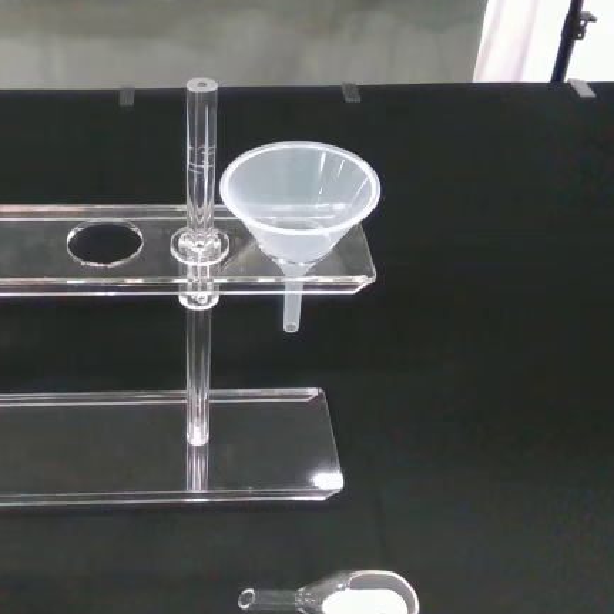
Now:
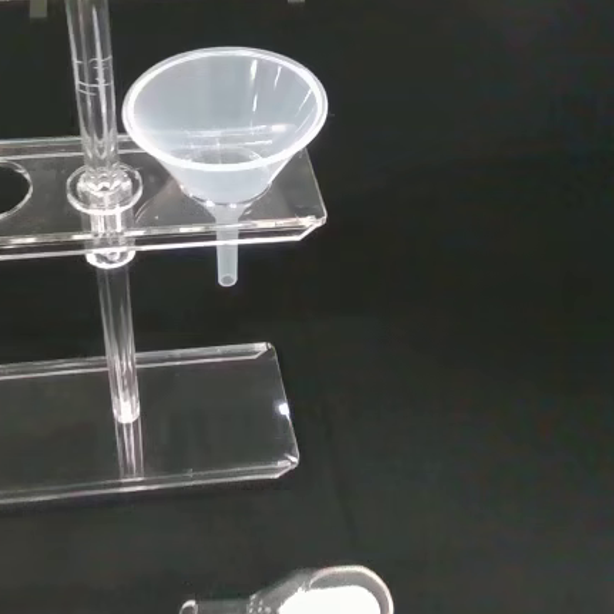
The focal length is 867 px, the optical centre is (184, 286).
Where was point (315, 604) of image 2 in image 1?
[352, 601]
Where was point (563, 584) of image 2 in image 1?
[565, 603]
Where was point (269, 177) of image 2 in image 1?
[331, 243]
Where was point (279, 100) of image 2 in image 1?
[341, 185]
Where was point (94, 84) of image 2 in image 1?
[201, 165]
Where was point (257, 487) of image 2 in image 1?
[306, 507]
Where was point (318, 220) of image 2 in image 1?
[369, 278]
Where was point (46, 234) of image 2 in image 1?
[152, 277]
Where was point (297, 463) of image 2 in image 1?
[341, 489]
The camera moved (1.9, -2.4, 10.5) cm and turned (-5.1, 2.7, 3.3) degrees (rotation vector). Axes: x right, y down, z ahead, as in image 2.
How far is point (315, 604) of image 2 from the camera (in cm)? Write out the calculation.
Same point in image 1: (352, 601)
Lens distortion: small
With the camera's turn undone = (352, 601) rotated by (5.1, -2.7, -3.3) degrees = (321, 505)
Shift in y = 505 - 604 = -99 px
Pixels from centre = 505 - 286 = 219 px
Depth = (focal length × move down - pixels from centre × move ahead) / shift = (867 × (-2.4) - 219 × 10.5) / (-99) = (-2080.8 - 2299.5) / (-99) = -4380.3 / (-99) = 44.2 cm
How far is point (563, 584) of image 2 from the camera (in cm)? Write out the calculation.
Same point in image 1: (565, 603)
Lens distortion: small
With the camera's turn undone = (565, 603) rotated by (5.1, -2.7, -3.3) degrees = (522, 493)
Shift in y = 493 - 584 = -91 px
Pixels from centre = 493 - 286 = 207 px
Depth = (focal length × move down - pixels from centre × move ahead) / shift = (867 × (-2.4) - 207 × 10.5) / (-91) = (-2080.8 - 2173.5) / (-91) = -4254.3 / (-91) = 46.8 cm
